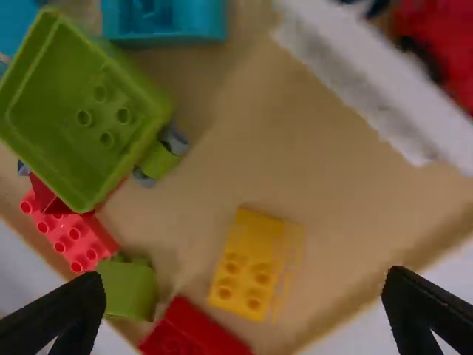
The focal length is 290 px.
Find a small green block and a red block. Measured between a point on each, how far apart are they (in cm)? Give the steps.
Small green block: pixel (129, 289), depth ≈ 17.3 cm
Red block: pixel (193, 333), depth ≈ 17.4 cm
Difference across the image ≈ 4.7 cm
Depth difference = 17.4 − 17.3 = 0.1 cm
Distance = √(difference across the image² + depth difference²) = √(4.7² + 0.1²) = 4.7 cm
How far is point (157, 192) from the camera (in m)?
0.179
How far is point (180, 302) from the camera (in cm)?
18.6
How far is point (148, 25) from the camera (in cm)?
13.9
